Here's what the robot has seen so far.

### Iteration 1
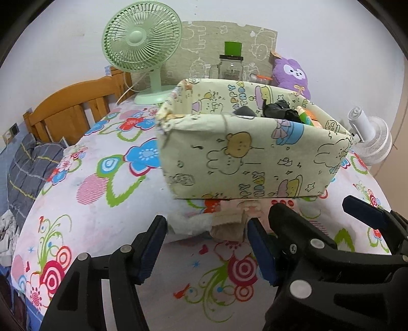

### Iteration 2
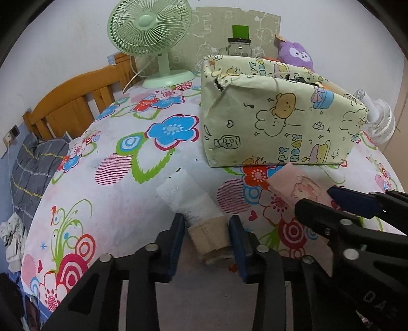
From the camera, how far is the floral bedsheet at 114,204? About 14.3 cm from the camera.
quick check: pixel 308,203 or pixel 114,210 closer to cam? It looks like pixel 308,203 is nearer.
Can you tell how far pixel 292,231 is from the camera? 11.8 cm or so.
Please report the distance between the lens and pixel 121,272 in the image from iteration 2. That's 6.1 cm.
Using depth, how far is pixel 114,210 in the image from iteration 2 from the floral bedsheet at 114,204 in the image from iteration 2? The distance is about 0.7 cm.
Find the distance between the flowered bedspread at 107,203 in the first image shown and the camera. It's roughly 16.5 cm from the lens.
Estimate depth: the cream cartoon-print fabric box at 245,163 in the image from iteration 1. Maybe 12.6 cm.
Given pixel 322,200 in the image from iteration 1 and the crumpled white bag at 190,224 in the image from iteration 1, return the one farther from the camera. I'd go with pixel 322,200 in the image from iteration 1.
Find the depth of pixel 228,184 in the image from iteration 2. Estimated at 15.4 cm.
